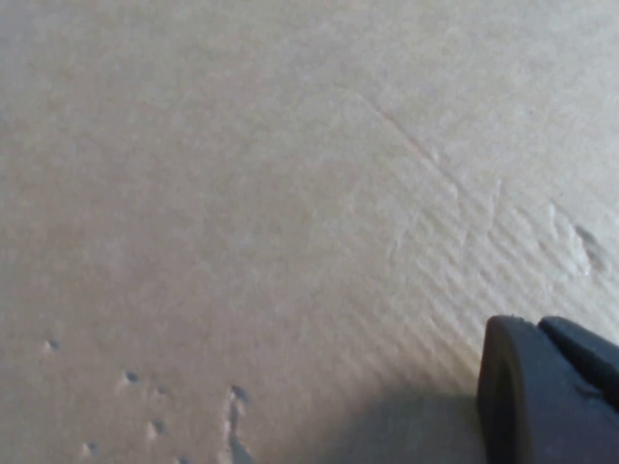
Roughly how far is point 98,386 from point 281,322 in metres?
0.04

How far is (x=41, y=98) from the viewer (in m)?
0.15

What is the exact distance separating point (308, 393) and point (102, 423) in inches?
1.53

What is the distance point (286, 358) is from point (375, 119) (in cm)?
6.6

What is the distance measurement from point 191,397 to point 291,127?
0.07m

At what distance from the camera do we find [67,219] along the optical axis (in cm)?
13.0

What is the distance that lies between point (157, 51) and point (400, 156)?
0.07 metres

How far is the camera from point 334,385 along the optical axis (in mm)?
117

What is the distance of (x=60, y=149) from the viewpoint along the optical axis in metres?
0.14

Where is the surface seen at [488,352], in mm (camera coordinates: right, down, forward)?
(34, 22, 112)

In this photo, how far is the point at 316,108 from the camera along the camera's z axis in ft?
0.49

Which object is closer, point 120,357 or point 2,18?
point 120,357

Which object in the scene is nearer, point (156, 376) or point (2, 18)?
point (156, 376)

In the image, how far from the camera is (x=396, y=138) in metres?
0.15

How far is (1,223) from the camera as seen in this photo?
12.9 cm

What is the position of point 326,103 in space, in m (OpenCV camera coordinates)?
(0.004, -0.034, 0.151)

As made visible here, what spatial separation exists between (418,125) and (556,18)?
6.2 centimetres

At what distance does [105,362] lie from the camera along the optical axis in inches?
4.55

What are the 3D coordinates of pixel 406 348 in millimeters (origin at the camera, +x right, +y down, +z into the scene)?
(19, 23, 121)

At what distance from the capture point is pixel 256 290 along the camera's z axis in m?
0.12
